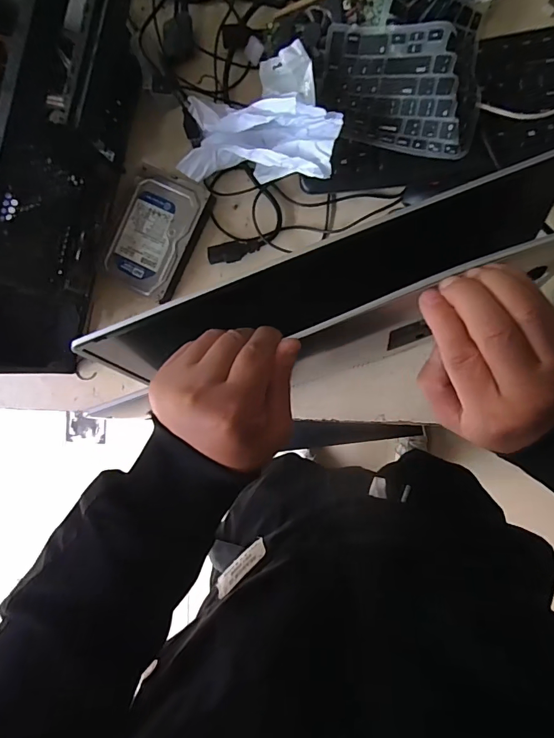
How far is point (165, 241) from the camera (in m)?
0.504
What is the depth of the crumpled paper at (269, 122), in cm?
45.7
